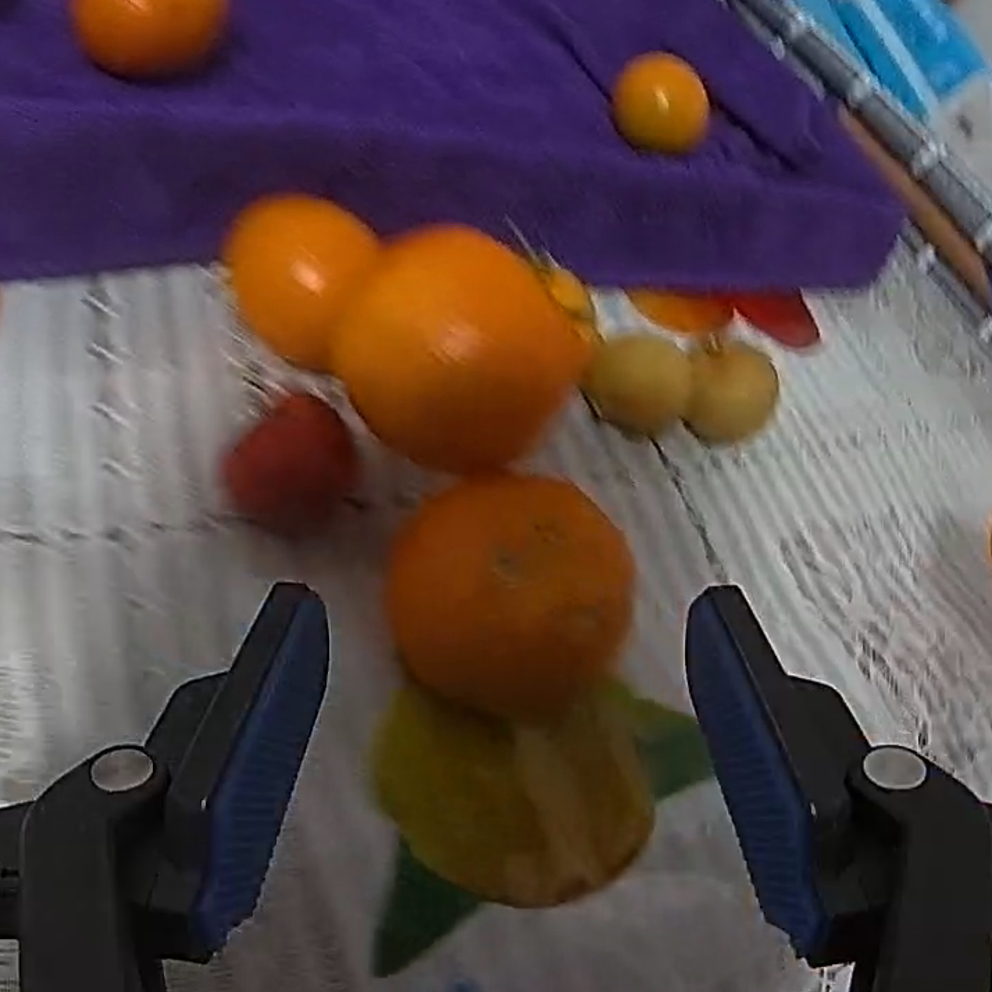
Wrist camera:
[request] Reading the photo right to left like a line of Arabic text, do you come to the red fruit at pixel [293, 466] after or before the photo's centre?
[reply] After
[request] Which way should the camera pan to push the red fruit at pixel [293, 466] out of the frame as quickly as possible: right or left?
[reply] Right
